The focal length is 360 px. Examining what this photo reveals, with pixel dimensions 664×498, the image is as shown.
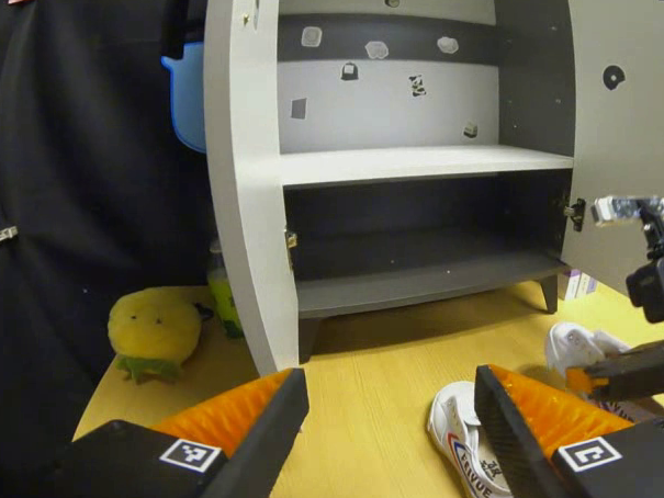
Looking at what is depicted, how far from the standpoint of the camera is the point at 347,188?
0.70 m

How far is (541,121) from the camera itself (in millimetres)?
524

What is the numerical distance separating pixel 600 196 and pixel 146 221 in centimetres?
91.4

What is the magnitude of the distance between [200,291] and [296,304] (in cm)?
42.4

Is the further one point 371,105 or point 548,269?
point 371,105

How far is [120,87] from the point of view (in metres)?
0.62

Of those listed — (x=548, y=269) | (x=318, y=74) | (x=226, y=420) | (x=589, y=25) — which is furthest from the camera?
(x=318, y=74)

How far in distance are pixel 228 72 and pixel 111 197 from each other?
73.6cm

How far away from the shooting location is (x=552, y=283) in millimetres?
553

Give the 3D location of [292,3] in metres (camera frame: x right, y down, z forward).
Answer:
(-0.104, -0.542, 0.536)

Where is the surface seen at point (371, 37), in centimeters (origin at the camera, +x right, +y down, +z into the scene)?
(6.4, -48.0, 58.6)

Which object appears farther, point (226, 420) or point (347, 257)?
point (347, 257)

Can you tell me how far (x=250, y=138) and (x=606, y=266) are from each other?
1.735 feet

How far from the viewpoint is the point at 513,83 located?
579mm

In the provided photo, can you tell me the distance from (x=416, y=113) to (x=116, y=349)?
76.9 centimetres

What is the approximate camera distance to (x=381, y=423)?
0.41 metres

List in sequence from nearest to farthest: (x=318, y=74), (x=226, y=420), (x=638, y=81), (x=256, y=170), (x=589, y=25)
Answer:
(x=226, y=420) < (x=256, y=170) < (x=638, y=81) < (x=589, y=25) < (x=318, y=74)

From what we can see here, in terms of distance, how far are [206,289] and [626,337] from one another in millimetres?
898

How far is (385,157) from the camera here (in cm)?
52.0

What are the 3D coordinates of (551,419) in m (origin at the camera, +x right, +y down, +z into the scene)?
(0.068, 0.068, 0.088)

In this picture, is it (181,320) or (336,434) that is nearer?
(336,434)

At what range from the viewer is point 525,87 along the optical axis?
21.44 inches

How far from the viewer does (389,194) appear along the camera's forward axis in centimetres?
71.9
